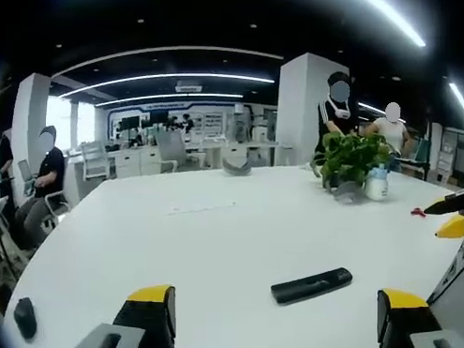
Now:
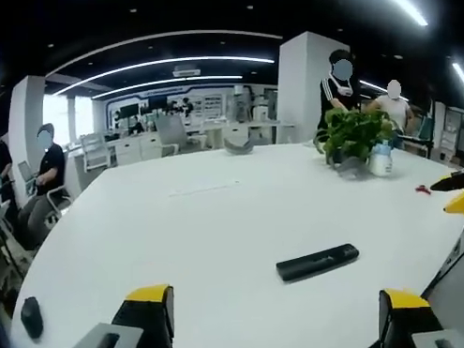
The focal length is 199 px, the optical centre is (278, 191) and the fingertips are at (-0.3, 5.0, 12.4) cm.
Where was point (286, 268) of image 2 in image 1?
[280, 291]
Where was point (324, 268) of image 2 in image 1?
[319, 291]
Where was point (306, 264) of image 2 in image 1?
[301, 286]
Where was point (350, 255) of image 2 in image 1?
[343, 279]
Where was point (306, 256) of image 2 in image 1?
[300, 279]
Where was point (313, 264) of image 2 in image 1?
[307, 287]
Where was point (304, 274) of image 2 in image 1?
[298, 296]
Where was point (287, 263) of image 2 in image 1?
[281, 285]
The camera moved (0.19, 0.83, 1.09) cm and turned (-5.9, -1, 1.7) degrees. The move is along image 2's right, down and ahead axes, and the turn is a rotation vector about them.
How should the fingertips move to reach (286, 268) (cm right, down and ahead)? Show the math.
In image 1: (280, 291)
Lens distortion: too large to triangulate
Depth by eye ≈ 29.6 cm
Right of the camera ≈ 1.2 cm
Down from the camera ≈ 12.2 cm
Offset = (right, down, depth) - fingertips = (1.2, 12.2, 29.6) - (-0.3, 5.0, 12.4) = (1.5, 7.2, 17.2) cm
Would the fingertips close on that exact spot? no
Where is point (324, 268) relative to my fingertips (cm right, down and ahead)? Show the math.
In image 1: (319, 291)
Lens distortion: too large to triangulate
Depth by eye ≈ 30.7 cm
Right of the camera ≈ 7.7 cm
Down from the camera ≈ 12.9 cm
Offset = (right, down, depth) - fingertips = (7.7, 12.9, 30.7) - (-0.3, 5.0, 12.4) = (8.0, 7.9, 18.3) cm
Would the fingertips close on that exact spot? no
